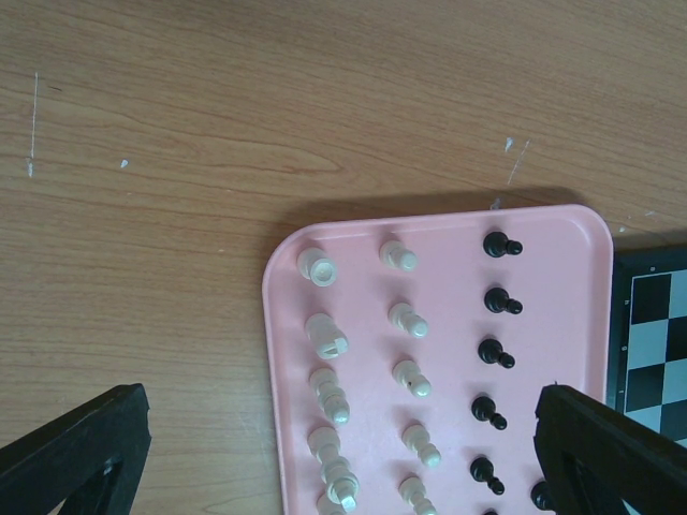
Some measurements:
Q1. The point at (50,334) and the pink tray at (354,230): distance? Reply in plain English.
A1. The actual distance between the point at (50,334) and the pink tray at (354,230) is close to 16.2 centimetres.

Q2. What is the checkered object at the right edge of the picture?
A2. A chessboard

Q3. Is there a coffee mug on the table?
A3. No, there is no coffee mug in view.

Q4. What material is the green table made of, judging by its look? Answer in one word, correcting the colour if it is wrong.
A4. Brown

